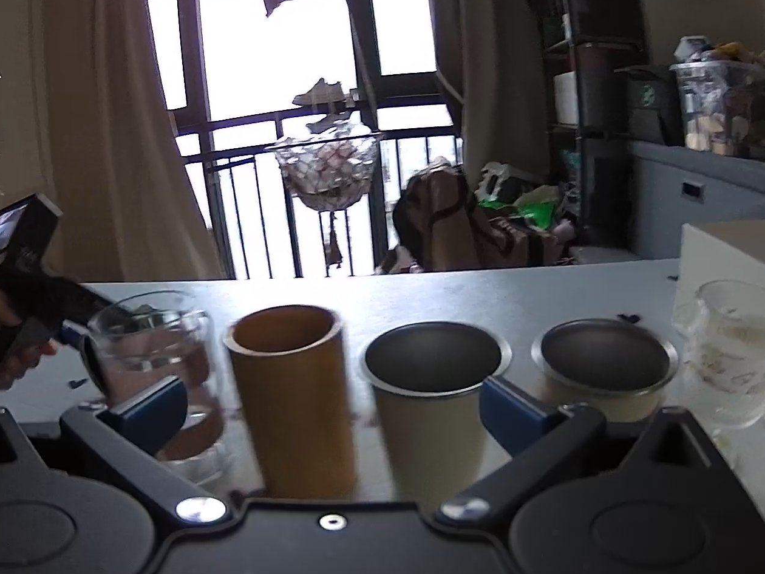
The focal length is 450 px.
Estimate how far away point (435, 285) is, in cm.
60.0
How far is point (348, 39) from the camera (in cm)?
187.1
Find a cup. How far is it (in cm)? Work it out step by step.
Pixel: (295, 459)
Endpoints: (242, 409), (347, 398)
Span in the image = √((347 − 242)² + (409 − 398)²) = 106 px
Real span ≈ 5.9 cm
Distance from the camera = focal length × real span ÷ span in the image = 450 × 5.9 ÷ 106 = 25.0 cm
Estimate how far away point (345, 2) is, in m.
1.81
